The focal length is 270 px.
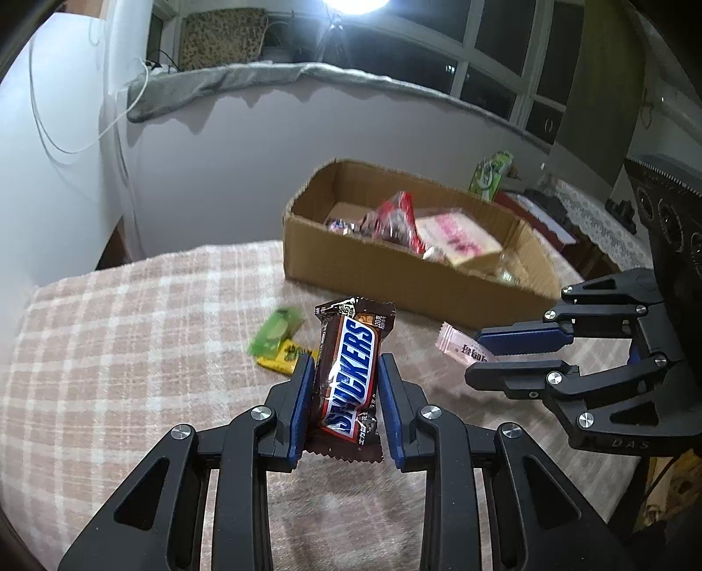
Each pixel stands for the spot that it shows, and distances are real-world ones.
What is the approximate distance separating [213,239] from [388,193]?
0.532 m

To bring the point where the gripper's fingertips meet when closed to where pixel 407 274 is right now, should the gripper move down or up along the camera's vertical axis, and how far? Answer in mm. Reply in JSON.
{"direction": "up", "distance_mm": 48}

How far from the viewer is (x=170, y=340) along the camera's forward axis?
0.169m

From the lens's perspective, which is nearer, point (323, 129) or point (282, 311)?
point (282, 311)

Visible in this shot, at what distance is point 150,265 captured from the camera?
212mm

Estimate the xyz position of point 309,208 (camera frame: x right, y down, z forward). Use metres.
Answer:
(-0.035, -0.081, 0.253)

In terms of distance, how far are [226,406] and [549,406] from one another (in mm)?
178

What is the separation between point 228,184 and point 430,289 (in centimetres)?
57.4

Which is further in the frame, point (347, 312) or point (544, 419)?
point (544, 419)

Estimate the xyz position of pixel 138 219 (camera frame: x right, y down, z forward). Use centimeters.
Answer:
(-53.3, -18.6, 52.4)

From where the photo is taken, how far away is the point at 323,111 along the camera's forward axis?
534mm

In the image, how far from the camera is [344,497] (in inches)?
4.70

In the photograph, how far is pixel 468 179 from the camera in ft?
2.744

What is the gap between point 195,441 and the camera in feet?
0.208

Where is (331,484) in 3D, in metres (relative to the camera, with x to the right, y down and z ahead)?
(-0.008, 0.108, 0.125)

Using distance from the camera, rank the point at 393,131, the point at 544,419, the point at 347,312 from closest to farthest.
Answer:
1. the point at 347,312
2. the point at 544,419
3. the point at 393,131

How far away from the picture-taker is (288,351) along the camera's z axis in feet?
0.580

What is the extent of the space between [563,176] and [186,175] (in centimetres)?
154.5

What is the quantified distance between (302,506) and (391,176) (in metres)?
0.334

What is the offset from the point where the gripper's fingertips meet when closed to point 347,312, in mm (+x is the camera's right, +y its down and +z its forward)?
(1, -25, 3)

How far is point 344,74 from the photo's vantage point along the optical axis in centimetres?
47.5

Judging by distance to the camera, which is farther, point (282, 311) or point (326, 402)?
point (282, 311)

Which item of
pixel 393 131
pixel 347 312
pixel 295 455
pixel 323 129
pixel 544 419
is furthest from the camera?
pixel 393 131

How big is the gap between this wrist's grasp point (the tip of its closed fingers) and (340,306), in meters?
0.028

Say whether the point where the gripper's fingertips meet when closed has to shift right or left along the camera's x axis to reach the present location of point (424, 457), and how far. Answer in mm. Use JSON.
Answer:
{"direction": "right", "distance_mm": 23}

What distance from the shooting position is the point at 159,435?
120 millimetres

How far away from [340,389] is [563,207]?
1302 millimetres
